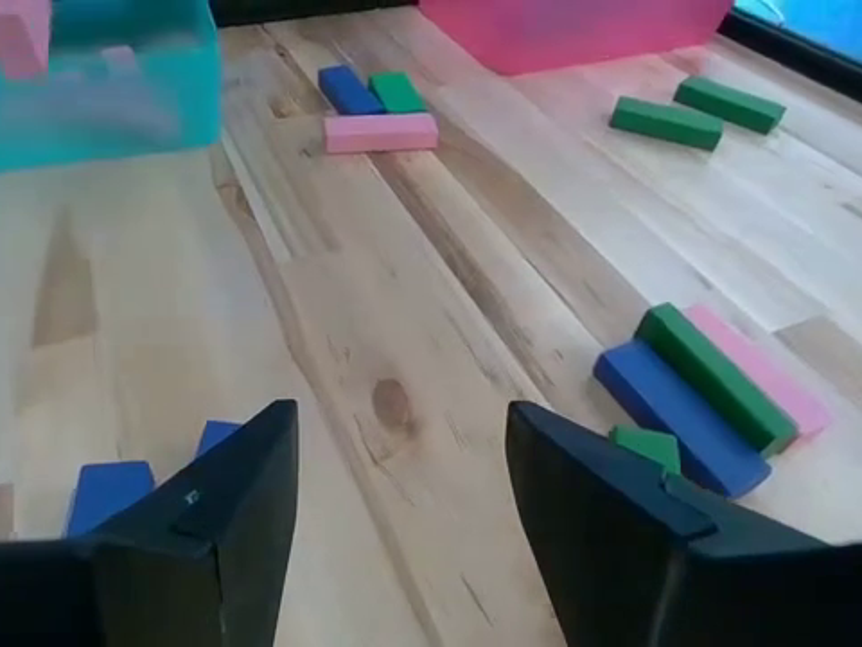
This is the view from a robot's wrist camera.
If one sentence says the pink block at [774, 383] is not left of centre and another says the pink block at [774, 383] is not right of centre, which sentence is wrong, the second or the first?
the second
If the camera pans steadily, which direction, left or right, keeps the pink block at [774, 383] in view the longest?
right
